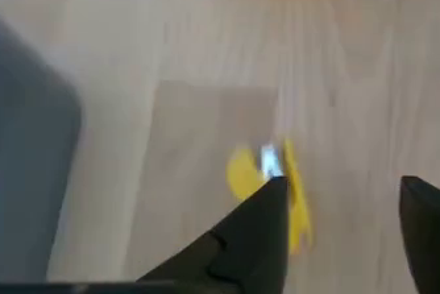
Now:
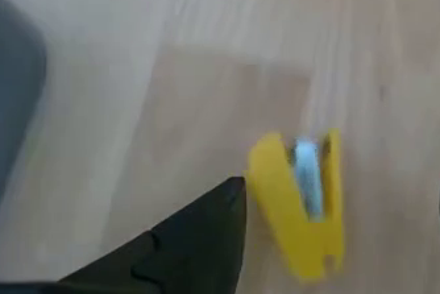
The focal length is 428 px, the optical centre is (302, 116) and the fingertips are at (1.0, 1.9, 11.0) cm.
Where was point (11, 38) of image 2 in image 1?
[53, 92]
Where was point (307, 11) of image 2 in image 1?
[268, 44]
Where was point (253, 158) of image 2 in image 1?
[230, 166]
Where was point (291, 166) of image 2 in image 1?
[259, 171]
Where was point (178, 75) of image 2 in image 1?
[175, 105]
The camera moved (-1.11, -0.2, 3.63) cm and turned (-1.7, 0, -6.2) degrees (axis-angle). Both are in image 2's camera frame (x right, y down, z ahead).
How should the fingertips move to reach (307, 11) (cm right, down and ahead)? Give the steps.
Match in image 1: (268, 44)
Lens distortion: small
Without the rotation = (268, 44) rotated by (1.7, 0, 6.2) degrees = (277, 28)
Shift in x = 277 - 307 = -30 px
Pixels from centre = 277 - 302 = -25 px
Depth = (focal length * move right - pixels from centre * move ahead) / shift = (428 * (-1.11) - (-25) * 3.63) / (-30) = (-475.08 - (-90.75)) / (-30) = -384.33 / (-30) = 12.8 cm
Right of the camera = (x - centre x) * depth / focal length = (307 - 302) * 12.8 / 428 = 0.1 cm
Down from the camera = (y - centre y) * depth / focal length = (11 - 116) * 12.8 / 428 = -3.1 cm
From the fingertips = (right, down, depth) - fingertips = (0.1, -3.1, 12.8) - (1.0, 1.9, 11.0) = (-0.9, -5.0, 1.8) cm
Between the fingers? no
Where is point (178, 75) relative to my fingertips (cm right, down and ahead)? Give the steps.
Match in image 1: (175, 105)
Lens distortion: small
Without the rotation = (175, 105) rotated by (1.7, 0, 6.2) degrees = (177, 79)
Shift in y = 79 - 75 = 4 px, too small to triangulate
Depth ~ 12.4 cm
Right of the camera = (x - centre x) * depth / focal length = (178 - 302) * 12.4 / 428 = -3.6 cm
Down from the camera = (y - centre y) * depth / focal length = (75 - 116) * 12.4 / 428 = -1.2 cm
From the fingertips = (right, down, depth) - fingertips = (-3.6, -1.2, 12.4) - (1.0, 1.9, 11.0) = (-4.6, -3.1, 1.4) cm
Between the fingers? no
